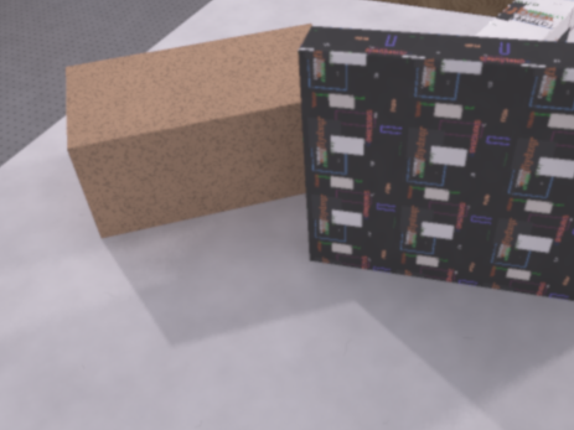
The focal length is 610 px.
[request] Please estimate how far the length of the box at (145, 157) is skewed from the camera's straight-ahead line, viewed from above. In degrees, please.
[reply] 78
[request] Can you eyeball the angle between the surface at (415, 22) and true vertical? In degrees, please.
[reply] 90
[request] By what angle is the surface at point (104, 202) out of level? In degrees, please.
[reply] 90
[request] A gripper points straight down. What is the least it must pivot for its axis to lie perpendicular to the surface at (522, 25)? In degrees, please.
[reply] 0
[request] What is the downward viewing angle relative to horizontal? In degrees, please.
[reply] 42
